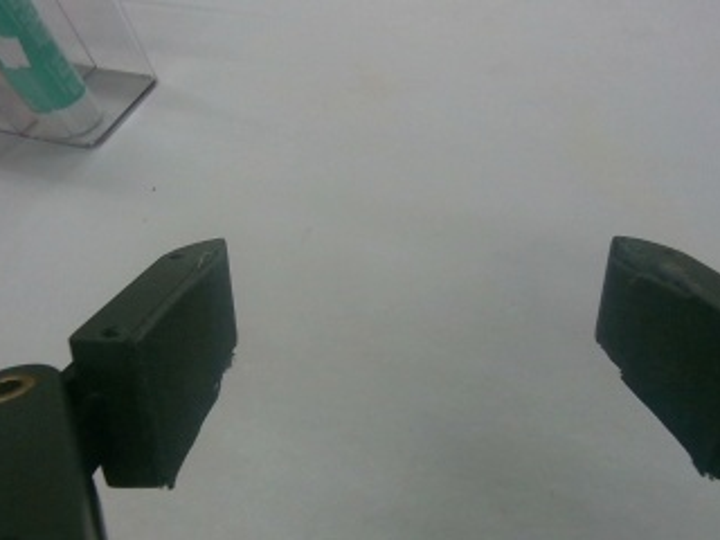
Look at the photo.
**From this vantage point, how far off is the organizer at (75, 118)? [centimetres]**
23.2 cm

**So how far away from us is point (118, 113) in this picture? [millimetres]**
247 mm

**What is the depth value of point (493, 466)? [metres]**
0.135 m

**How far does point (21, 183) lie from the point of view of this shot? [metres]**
0.226 m

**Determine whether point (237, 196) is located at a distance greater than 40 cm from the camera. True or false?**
false

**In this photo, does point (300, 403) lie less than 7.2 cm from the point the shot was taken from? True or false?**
false

